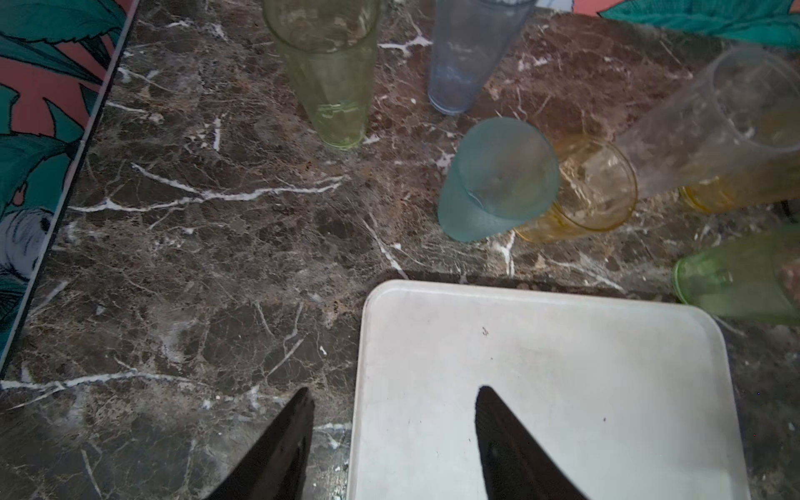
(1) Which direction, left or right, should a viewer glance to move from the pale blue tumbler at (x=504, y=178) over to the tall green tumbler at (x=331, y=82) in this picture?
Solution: left
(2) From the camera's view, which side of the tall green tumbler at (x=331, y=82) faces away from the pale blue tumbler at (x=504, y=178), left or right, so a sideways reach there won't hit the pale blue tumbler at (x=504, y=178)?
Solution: left
